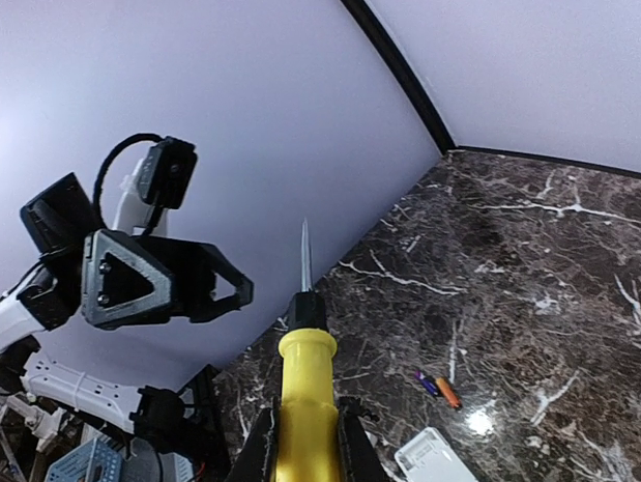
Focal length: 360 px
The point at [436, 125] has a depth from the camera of 29 in.
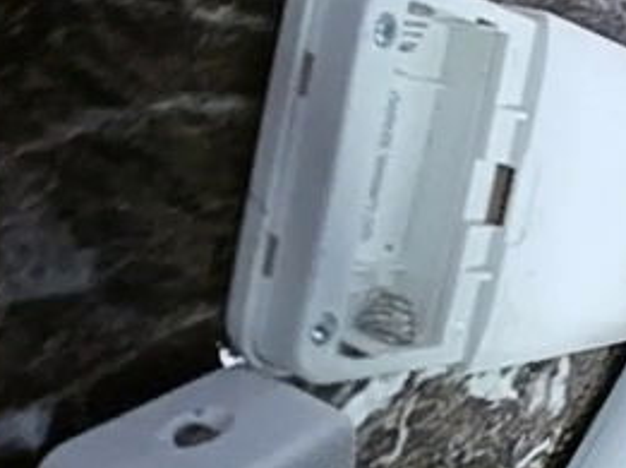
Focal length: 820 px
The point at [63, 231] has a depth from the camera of 3 in.
